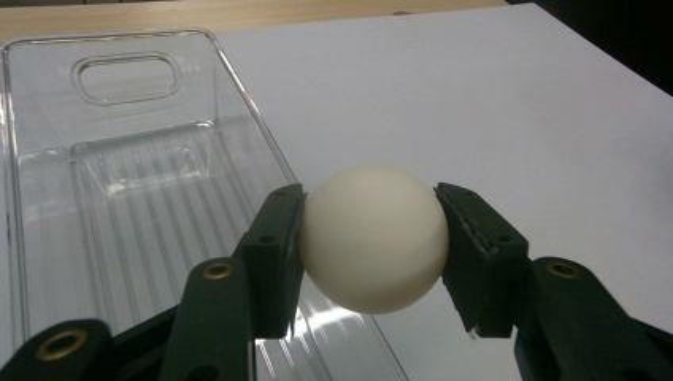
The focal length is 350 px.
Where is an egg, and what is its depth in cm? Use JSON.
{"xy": [375, 227], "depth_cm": 6.7}
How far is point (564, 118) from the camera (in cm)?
37.3
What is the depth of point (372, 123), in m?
0.301
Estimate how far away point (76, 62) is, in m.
0.185
